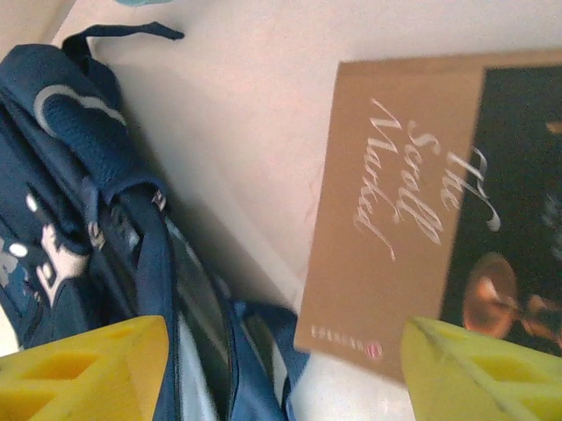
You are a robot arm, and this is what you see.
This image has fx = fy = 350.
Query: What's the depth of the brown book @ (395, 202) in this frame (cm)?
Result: That's 15.6 cm.
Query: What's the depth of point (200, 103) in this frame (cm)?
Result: That's 24.3 cm.
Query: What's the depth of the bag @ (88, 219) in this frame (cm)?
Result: That's 22.1 cm.
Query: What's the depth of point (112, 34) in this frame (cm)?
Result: That's 28.3 cm.
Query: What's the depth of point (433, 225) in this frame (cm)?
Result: That's 14.8 cm.
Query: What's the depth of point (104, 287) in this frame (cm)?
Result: That's 23.7 cm.
